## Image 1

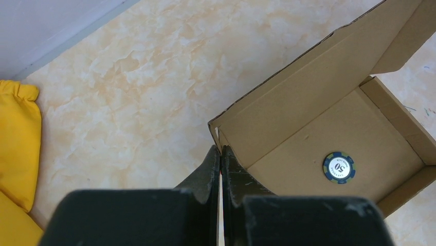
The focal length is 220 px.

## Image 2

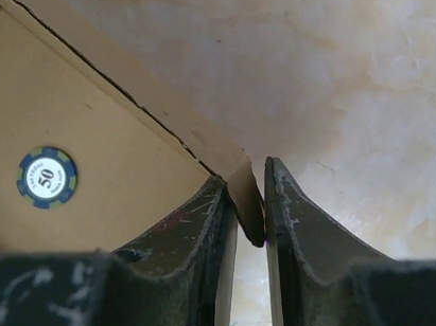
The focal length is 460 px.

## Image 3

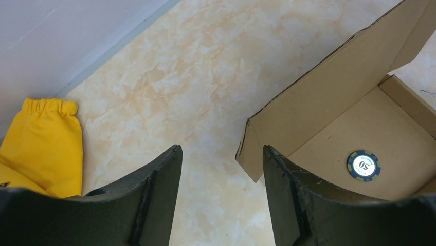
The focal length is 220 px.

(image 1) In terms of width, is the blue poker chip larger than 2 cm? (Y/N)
Y
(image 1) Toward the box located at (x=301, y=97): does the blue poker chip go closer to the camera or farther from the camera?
closer
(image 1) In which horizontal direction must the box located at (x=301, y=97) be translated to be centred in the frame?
left
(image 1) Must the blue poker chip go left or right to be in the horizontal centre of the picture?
left
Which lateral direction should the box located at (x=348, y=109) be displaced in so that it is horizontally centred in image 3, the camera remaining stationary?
left
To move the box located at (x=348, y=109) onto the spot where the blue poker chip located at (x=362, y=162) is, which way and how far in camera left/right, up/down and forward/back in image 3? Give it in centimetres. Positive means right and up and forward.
0.8, -7.0, -1.8
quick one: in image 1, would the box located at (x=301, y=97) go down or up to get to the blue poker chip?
down
